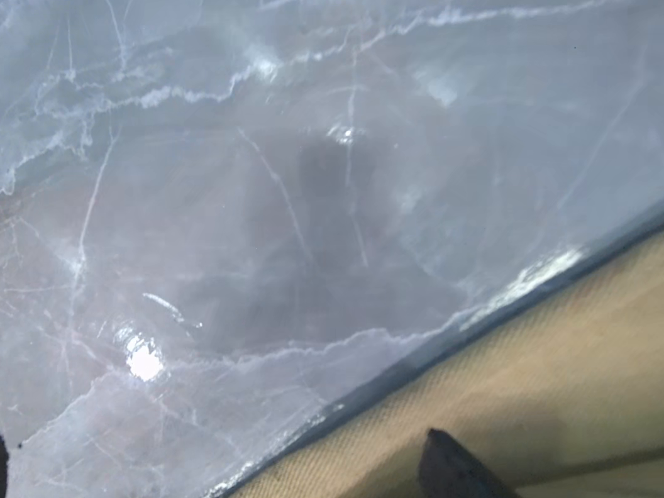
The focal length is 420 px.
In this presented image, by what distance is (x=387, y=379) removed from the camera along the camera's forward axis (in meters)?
0.142

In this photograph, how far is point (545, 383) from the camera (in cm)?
14.2

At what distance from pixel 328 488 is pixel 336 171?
95mm

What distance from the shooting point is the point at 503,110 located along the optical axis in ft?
0.433

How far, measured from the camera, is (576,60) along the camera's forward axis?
0.130m

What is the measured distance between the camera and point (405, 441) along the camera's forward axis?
5.69 inches

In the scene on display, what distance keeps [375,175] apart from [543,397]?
2.90 inches

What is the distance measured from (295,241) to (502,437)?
0.257 feet

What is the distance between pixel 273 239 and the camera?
0.447ft

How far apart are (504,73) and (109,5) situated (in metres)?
0.124

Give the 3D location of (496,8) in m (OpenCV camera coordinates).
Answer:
(0.043, -0.062, 0.128)

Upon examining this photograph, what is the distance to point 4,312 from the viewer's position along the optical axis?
0.459 ft

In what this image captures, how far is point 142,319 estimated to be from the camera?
0.140 metres

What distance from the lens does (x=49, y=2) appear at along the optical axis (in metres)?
0.125

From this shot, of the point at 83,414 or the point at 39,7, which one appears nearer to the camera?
the point at 39,7

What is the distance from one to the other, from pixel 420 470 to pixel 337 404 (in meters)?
0.038

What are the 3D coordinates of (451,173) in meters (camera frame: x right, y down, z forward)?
(0.032, -0.021, 0.134)

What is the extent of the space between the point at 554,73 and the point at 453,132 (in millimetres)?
27

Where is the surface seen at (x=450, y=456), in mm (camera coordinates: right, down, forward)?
(21, 38, 97)
